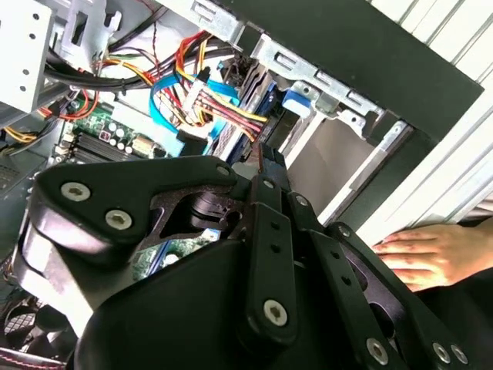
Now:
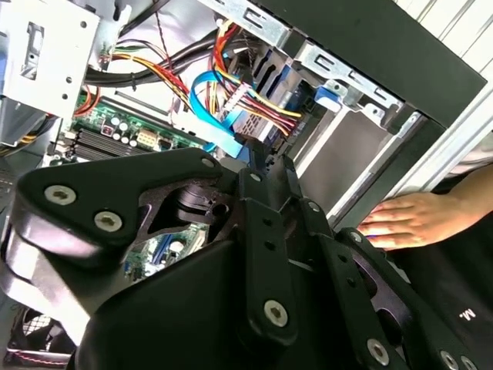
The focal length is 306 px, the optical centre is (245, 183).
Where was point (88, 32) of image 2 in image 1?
[41, 24]
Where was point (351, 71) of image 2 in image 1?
[317, 71]
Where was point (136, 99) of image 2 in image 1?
[135, 107]
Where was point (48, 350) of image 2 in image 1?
[26, 351]
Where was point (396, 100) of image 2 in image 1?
[374, 107]
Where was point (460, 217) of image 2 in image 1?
[486, 254]
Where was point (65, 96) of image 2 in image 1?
[23, 88]
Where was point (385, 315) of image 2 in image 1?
on the gripper
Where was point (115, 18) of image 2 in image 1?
[106, 24]
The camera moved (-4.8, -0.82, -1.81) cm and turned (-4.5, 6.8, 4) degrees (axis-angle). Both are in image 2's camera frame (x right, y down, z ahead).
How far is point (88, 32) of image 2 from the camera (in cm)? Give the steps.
Match in image 1: (41, 24)
Lens distortion: small
Without the rotation = (41, 24) rotated by (4.5, -6.8, -4) degrees = (-42, -7)
Shift in x = -42 − 88 = -130 px
Pixels from centre = -42 − 245 = -287 px
Depth = (focal length × move right − pixels from centre × move ahead) / shift = (306 × (-4.8) − (-287) × (-1.81)) / (-130) = (-1468.8 − 519.47) / (-130) = -1988.27 / (-130) = 15.3 cm
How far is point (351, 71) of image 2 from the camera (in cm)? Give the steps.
Match in image 1: (317, 71)
Lens distortion: small
Without the rotation = (317, 71) rotated by (4.5, -6.8, -4) degrees = (272, 42)
Shift in x = 272 − 351 = -79 px
Pixels from centre = 272 − 245 = 27 px
Depth = (focal length × move right − pixels from centre × move ahead) / shift = (306 × (-4.8) − 27 × (-1.81)) / (-79) = (-1468.8 − (-48.87)) / (-79) = -1419.93 / (-79) = 18.0 cm
